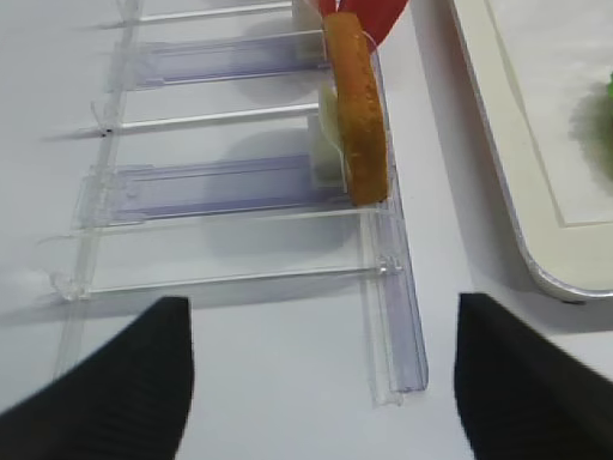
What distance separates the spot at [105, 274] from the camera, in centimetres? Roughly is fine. 33 centimetres
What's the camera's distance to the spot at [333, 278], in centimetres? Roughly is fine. 31 centimetres
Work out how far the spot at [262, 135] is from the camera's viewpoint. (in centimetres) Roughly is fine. 37 centimetres
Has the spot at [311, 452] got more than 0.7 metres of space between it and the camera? no
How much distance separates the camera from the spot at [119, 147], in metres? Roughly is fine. 0.37 metres
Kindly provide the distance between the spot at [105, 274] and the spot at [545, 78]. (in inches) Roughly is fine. 11 inches
